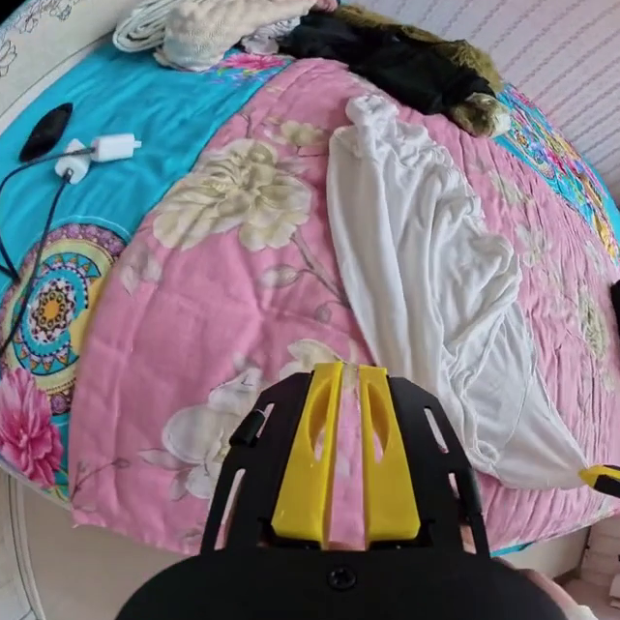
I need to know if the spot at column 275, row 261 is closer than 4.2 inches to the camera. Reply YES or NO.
NO

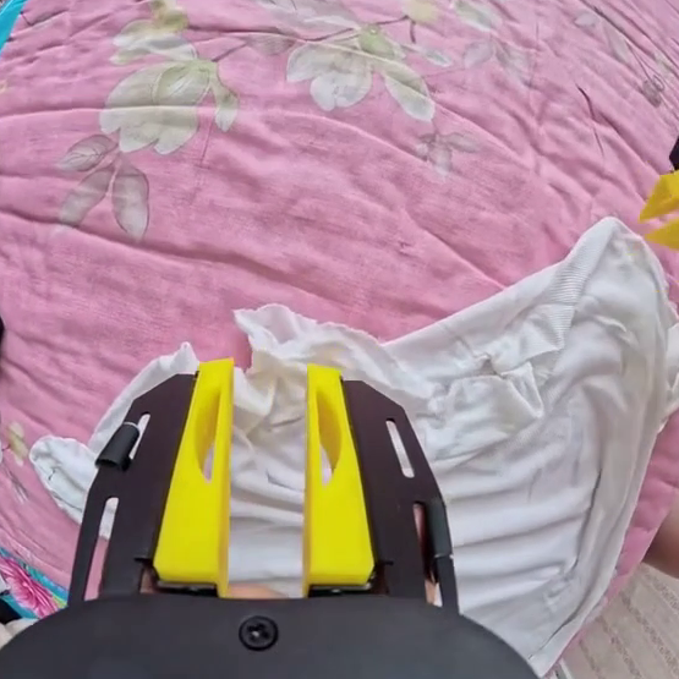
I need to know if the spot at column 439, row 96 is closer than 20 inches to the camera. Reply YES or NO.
YES

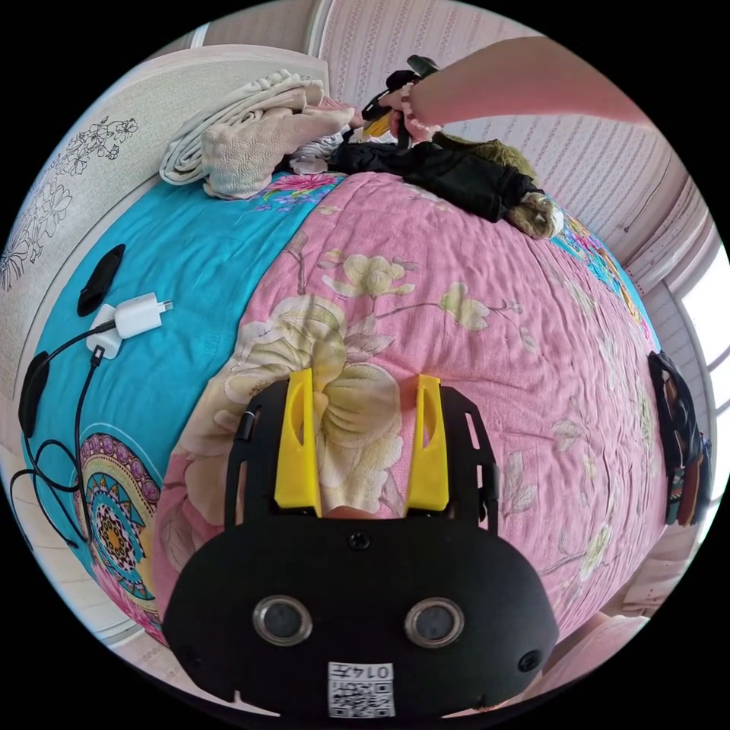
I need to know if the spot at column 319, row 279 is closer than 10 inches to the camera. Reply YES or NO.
YES

